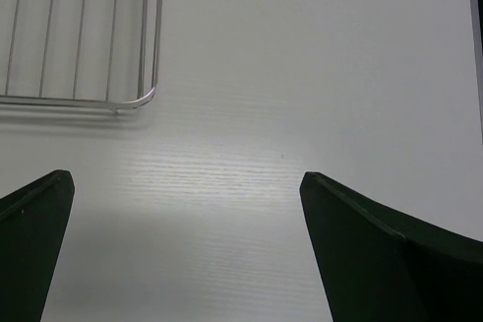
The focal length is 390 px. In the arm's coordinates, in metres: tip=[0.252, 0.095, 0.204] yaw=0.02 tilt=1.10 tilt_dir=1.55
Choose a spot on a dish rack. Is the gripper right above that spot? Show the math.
Dish rack: pixel (0, 6)
Going straight down, the gripper lands at: (166, 202)
Gap right in the picture: about -0.165 m
Gap up in the picture: about 0.188 m
Picture right, in the arm's axes = (cos(yaw), sin(yaw)) = (cos(0.02), sin(0.02)) = (1.000, 0.020)
Picture up, in the arm's axes = (-sin(yaw), cos(yaw)) = (-0.020, 1.000)
Move = gap right * picture right + gap up * picture up = -0.165 * (1.000, 0.020) + 0.188 * (-0.020, 1.000) = (-0.169, 0.185) m
New position = tip + move = (0.252, 0.095) + (-0.169, 0.185) = (0.083, 0.280) m
Distance to move = sqrt((-0.169)^2 + 0.185^2) = 0.251 m
Lined up (within 0.02 m)? 0.251 >= 0.02, so no
